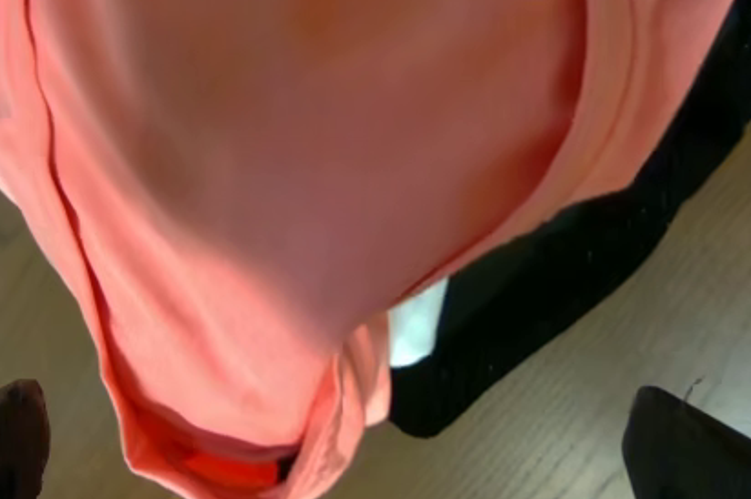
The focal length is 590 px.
Q1. Give me the range from the camera to the garment at (527, 290). [metres] No need to be exact.
A1. 0.30 m

